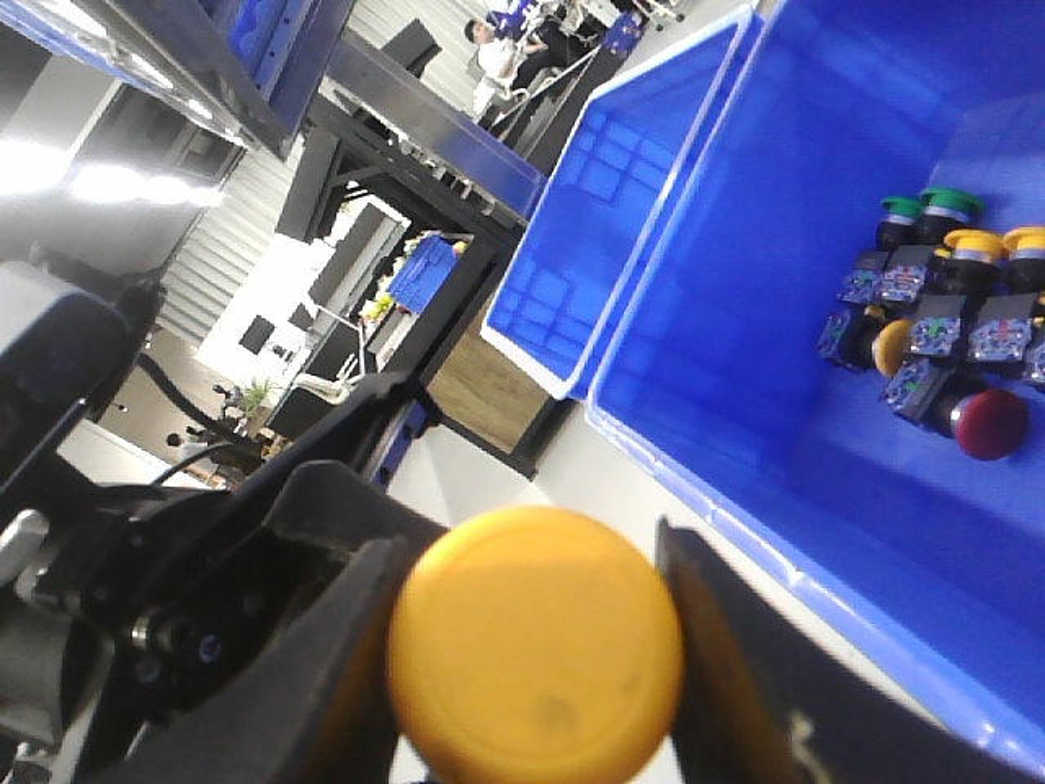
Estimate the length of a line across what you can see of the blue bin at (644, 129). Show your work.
True size ≈ 32.6 cm
Edge pixels: (526, 371), (687, 37)
Size in the image = sqrt((687 - 526)^2 + (371 - 37)^2) = 371 px
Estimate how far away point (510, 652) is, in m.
0.102
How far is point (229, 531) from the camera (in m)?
0.183
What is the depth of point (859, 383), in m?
0.553
